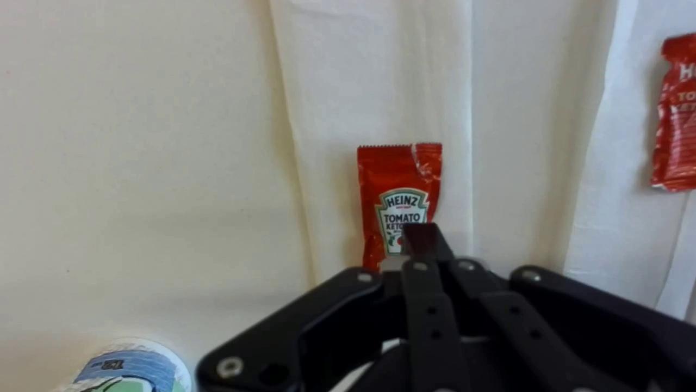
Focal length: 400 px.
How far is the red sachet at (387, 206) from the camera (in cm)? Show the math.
Physical size ≈ 3.6 cm
Endpoints: (361, 208), (437, 204)
Size in pixels = √((437 − 361)² + (208 − 204)²) = 76 px
Depth = focal length × physical size / size in pixels = 400 × 3.6 / 76 = 18.9 cm
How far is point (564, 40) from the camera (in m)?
0.169
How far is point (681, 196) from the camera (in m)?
0.189
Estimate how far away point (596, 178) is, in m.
0.187
